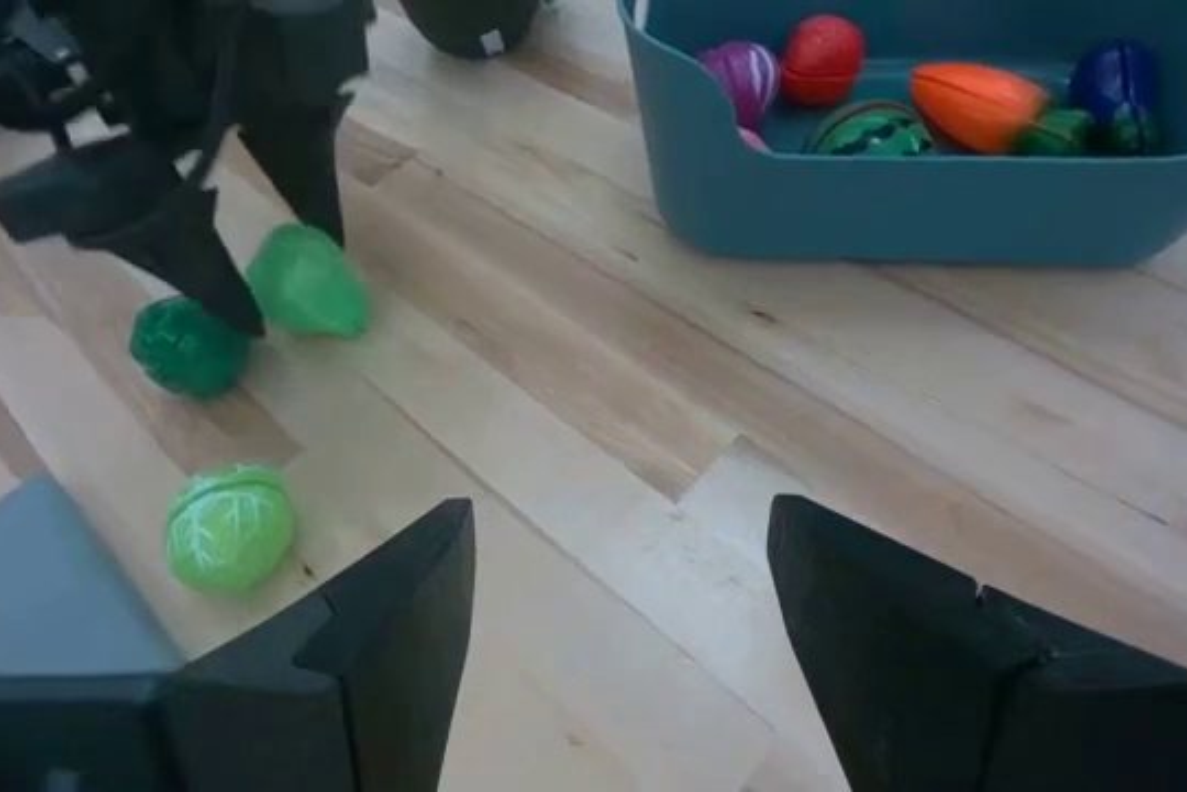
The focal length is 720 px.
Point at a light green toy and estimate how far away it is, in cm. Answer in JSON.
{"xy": [229, 513], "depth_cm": 26.9}
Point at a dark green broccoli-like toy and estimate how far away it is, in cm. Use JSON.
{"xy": [190, 350], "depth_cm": 32.5}
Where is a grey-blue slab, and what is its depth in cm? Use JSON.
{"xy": [14, 603], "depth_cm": 28.7}
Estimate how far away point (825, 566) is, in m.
0.086
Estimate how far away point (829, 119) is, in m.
0.330
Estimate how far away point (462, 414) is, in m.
0.329
